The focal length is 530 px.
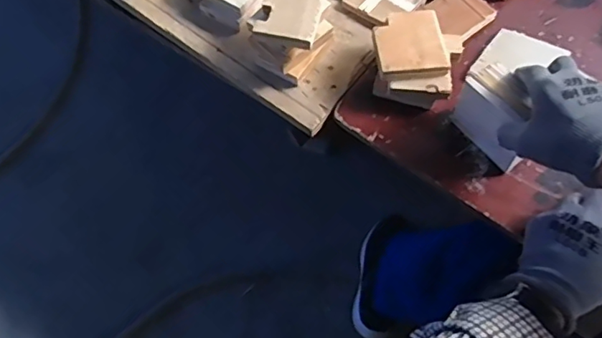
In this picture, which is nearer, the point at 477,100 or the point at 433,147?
the point at 477,100

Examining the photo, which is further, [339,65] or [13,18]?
[13,18]

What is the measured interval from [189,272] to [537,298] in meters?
0.928

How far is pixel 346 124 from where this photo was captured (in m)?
0.668

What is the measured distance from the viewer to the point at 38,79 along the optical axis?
1.471m

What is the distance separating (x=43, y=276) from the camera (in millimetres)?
1204

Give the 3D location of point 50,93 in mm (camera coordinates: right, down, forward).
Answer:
(-711, -215, 1468)

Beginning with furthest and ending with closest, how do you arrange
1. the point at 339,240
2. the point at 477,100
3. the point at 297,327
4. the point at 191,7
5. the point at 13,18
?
1. the point at 13,18
2. the point at 339,240
3. the point at 297,327
4. the point at 191,7
5. the point at 477,100

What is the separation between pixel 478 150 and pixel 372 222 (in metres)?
0.702

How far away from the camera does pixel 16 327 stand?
116.8cm

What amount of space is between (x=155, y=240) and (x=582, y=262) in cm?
101.9

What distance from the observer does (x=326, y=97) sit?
26.94 inches

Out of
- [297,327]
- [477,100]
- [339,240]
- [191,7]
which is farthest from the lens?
[339,240]

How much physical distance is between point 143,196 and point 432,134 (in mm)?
939

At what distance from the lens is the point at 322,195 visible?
4.452ft

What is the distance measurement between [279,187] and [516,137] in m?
0.875

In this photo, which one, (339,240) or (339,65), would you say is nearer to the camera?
(339,65)

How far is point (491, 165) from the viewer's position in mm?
635

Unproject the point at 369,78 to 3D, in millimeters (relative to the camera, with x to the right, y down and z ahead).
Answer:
(88, -117, 683)

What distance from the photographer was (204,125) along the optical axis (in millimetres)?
1425

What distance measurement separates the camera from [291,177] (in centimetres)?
136.1

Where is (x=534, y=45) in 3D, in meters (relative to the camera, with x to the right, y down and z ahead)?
(0.298, -0.160, 0.690)

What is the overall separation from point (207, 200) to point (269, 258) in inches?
8.43
